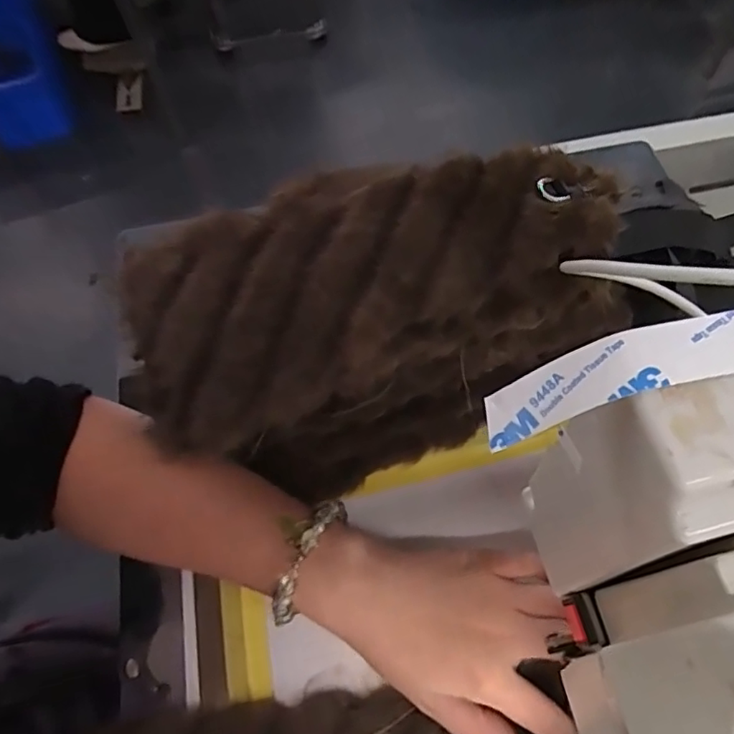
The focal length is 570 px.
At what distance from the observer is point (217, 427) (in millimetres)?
283

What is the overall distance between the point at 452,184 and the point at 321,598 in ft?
0.76

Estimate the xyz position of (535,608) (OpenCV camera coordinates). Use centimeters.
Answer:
(8.5, 12.2, 28.3)

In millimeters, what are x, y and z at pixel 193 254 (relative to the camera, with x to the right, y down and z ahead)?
(-91, -60, 310)

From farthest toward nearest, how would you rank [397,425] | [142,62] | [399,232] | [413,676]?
[142,62] > [397,425] > [399,232] > [413,676]

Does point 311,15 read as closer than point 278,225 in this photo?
No

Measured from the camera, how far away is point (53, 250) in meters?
1.54

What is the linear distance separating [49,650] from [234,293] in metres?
0.37

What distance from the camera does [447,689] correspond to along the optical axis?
271 mm

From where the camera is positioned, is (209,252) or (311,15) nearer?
(209,252)

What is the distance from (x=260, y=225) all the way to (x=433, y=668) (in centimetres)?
23.8

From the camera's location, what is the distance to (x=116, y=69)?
178.5 centimetres

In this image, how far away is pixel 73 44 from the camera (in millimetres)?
1709

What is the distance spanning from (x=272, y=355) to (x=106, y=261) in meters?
1.42

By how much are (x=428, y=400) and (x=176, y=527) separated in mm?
157

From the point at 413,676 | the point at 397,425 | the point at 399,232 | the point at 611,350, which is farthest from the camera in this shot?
the point at 397,425

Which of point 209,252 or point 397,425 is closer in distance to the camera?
point 209,252

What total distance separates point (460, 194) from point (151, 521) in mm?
240

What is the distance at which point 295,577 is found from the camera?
28.9 centimetres

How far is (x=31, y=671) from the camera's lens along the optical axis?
44.3 cm

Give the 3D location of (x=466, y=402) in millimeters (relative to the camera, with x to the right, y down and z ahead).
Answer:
(62, 22, 348)

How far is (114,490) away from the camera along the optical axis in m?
0.30

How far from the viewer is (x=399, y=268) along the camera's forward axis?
0.972 feet
